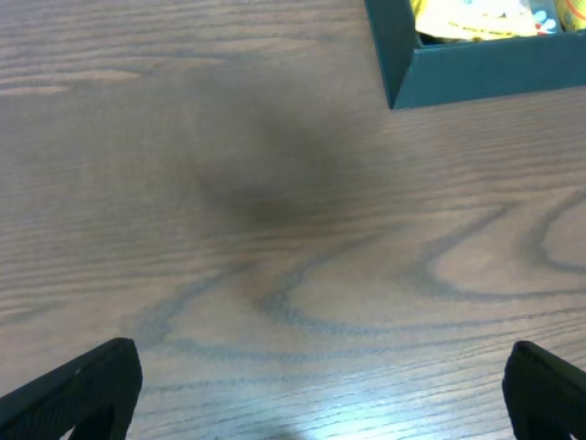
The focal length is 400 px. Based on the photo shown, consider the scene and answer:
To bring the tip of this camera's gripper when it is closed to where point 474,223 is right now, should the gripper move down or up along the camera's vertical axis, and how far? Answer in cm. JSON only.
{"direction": "up", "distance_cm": 3.2}

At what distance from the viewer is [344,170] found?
321mm

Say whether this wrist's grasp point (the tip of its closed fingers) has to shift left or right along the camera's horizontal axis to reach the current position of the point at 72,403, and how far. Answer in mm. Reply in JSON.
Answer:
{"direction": "left", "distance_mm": 47}

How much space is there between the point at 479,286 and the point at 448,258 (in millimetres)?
31

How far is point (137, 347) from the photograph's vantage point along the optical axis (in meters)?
0.292

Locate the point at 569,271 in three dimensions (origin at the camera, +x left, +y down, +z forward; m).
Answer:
(-0.215, 0.040, 0.292)

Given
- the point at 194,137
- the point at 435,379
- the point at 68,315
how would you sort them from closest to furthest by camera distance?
the point at 435,379
the point at 68,315
the point at 194,137

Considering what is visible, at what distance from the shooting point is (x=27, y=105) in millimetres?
348

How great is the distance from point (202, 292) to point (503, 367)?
0.228m

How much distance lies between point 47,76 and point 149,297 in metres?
0.217

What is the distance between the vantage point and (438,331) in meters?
0.286

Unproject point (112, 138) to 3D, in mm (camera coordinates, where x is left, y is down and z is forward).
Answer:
(148, -67, 337)

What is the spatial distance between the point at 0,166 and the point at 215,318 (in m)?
0.216

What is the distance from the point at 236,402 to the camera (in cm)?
28.0

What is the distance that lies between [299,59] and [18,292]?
29.0cm

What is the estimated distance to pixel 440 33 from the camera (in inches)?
10.23

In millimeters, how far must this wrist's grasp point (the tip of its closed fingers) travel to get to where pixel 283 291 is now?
205

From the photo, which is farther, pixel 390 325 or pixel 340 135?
pixel 340 135

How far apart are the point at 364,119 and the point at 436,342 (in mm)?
187

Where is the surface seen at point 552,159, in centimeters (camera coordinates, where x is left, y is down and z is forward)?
(-21.8, -5.1, 31.7)

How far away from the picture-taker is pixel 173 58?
35.5 centimetres

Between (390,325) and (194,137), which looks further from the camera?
(194,137)

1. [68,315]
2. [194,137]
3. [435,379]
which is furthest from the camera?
[194,137]

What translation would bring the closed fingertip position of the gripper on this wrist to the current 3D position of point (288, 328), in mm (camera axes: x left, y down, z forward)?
(8, 45, 196)

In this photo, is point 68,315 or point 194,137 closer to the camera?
point 68,315

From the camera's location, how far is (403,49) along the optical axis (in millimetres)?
282

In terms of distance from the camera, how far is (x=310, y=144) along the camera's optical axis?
0.328 m
